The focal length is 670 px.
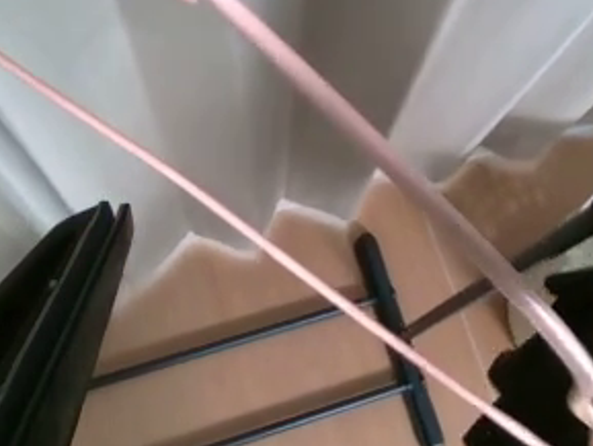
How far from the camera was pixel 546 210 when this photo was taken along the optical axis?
1.325m

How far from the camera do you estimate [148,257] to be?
3.665 ft

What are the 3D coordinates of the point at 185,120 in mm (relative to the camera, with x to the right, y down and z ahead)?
(-123, -115, 760)

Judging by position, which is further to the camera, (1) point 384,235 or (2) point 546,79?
(1) point 384,235

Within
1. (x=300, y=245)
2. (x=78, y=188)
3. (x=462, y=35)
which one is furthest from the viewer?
(x=300, y=245)

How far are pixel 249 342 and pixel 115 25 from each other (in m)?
0.715

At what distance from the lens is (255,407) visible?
1.153 metres

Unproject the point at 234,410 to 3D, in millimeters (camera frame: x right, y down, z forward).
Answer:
(-105, 323, 1150)

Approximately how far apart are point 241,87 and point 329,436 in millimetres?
708

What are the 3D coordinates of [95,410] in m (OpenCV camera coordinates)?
(-0.336, 0.314, 1.125)

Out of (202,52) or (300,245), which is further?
(300,245)

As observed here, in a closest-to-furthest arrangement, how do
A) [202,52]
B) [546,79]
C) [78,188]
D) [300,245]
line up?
1. [202,52]
2. [78,188]
3. [546,79]
4. [300,245]

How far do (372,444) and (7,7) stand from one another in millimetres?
927

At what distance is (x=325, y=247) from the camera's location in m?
1.262

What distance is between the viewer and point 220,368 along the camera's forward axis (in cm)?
117.1

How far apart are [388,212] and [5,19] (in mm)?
912

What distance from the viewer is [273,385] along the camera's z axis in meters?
1.169

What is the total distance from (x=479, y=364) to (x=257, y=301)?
421mm

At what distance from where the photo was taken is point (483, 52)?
0.866 metres

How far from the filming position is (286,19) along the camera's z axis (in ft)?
2.212

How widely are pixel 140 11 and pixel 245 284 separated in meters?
0.710

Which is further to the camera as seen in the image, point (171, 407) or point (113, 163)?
point (171, 407)

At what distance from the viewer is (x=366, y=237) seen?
1.247 m
